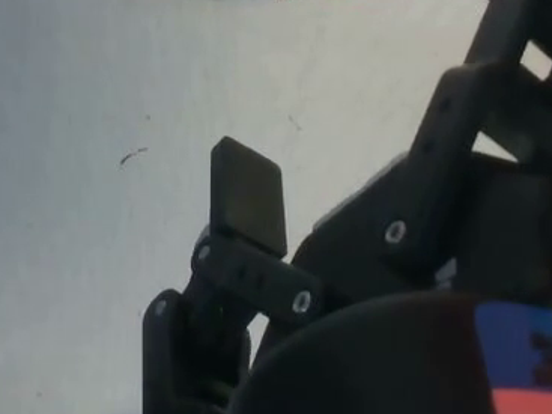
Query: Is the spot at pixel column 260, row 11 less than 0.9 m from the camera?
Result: Yes.
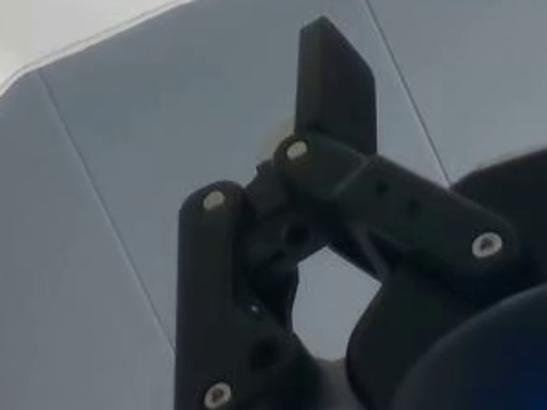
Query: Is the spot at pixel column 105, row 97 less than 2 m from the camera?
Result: Yes.
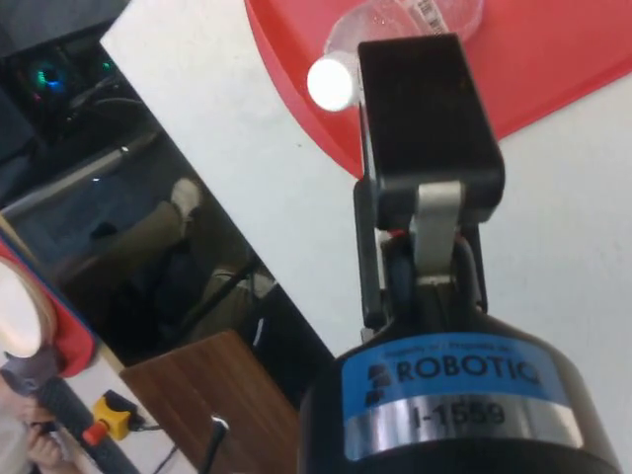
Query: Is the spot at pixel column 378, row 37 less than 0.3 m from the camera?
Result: No.
